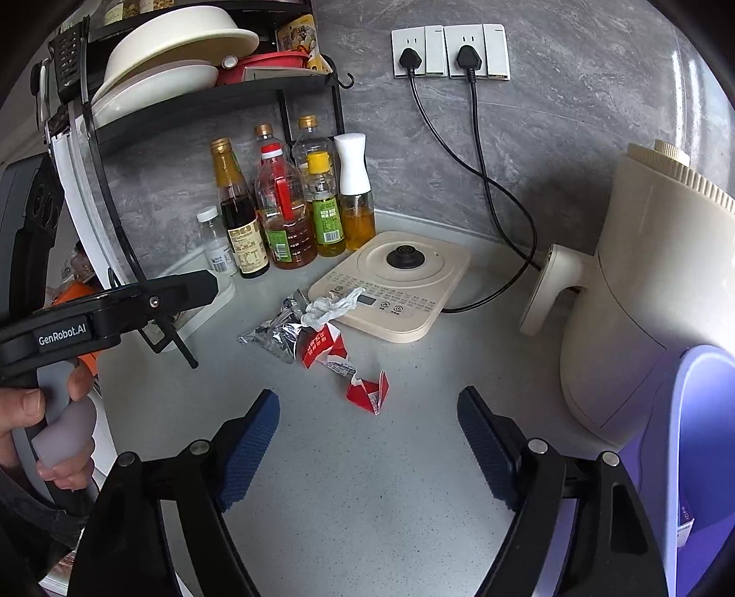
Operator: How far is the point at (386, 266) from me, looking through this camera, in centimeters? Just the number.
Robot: 39.8
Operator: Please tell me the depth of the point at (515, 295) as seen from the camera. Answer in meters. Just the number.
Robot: 0.359
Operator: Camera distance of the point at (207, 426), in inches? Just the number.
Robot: 9.9
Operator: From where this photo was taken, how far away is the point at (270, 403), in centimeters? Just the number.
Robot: 9.9
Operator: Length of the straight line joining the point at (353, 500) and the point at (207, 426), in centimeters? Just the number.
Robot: 17.3
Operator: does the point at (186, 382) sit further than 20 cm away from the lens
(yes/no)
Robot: Yes
